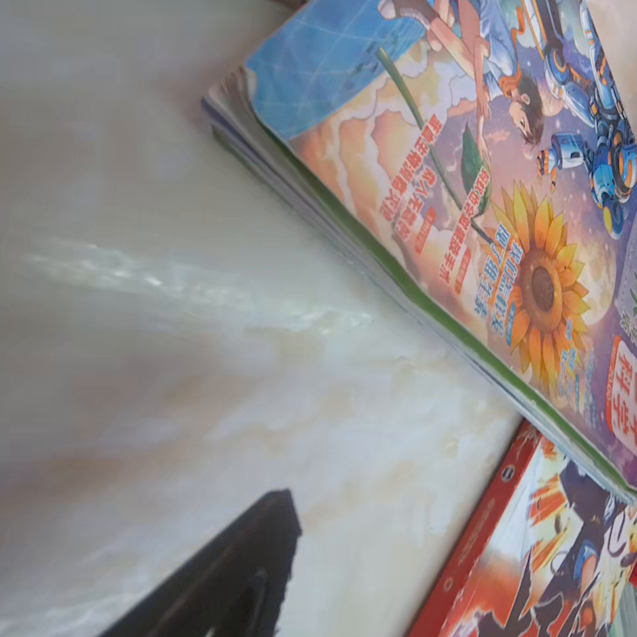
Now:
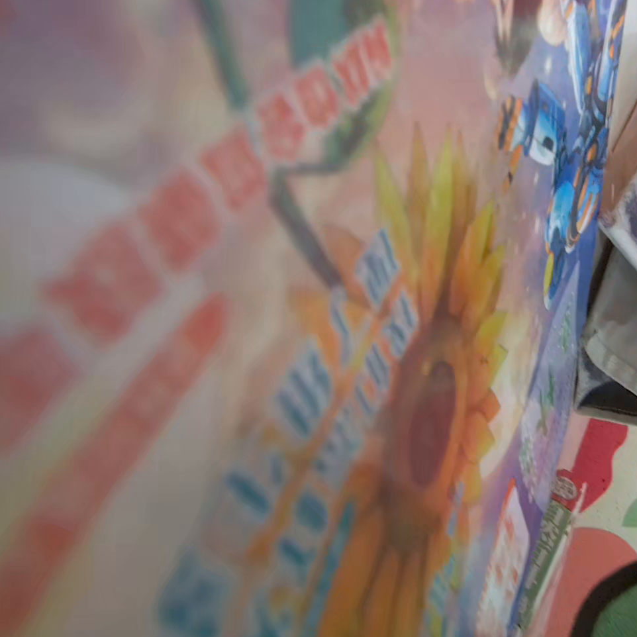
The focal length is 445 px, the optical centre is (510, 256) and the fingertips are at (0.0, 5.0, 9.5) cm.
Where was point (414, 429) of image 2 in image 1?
[533, 289]
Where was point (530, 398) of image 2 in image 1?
[618, 292]
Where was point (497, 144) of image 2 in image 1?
[540, 174]
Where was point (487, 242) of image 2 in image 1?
[550, 215]
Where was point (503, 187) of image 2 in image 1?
[551, 189]
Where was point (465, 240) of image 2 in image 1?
[536, 218]
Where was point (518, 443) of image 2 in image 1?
[616, 316]
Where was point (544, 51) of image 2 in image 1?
[553, 120]
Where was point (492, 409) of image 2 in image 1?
[583, 291]
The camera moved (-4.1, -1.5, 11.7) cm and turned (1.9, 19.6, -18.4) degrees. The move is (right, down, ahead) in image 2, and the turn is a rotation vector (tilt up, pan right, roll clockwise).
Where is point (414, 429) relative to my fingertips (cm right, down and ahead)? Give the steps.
In image 1: (533, 289)
Lens distortion: small
With the camera's turn undone = (533, 289) rotated by (-1.9, -19.6, 18.4) degrees = (365, 286)
Disparity in y = 286 - 429 = -143 px
Pixels from centre = 286 - 256 = 30 px
Depth = (focal length × move down - pixels from centre × move ahead) / disparity = (445 × (-1.5) - 30 × 11.7) / (-143) = (-667.5 - 351) / (-143) = -1018.5 / (-143) = 7.1 cm
Right of the camera ≈ -1.6 cm
Down from the camera ≈ 2.6 cm
From the fingertips = (right, down, depth) - fingertips = (-1.6, 2.6, 7.1) - (0.0, 5.0, 9.5) = (-1.6, -2.4, -2.4) cm
Between the fingers? no
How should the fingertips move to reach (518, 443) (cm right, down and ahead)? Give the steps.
In image 1: (616, 316)
Lens distortion: small
With the camera's turn undone = (616, 316) rotated by (-1.9, -19.6, 18.4) degrees = (438, 336)
Disparity in y = 336 - 443 = -107 px
Pixels from centre = 336 - 256 = 80 px
Depth = (focal length × move down - pixels from centre × move ahead) / disparity = (445 × (-1.5) - 80 × 11.7) / (-107) = (-667.5 - 936) / (-107) = -1603.5 / (-107) = 15.0 cm
Right of the camera ≈ 0.3 cm
Down from the camera ≈ 5.9 cm
From the fingertips = (right, down, depth) - fingertips = (0.3, 5.9, 15.0) - (0.0, 5.0, 9.5) = (0.3, 0.9, 5.5) cm
Between the fingers? no
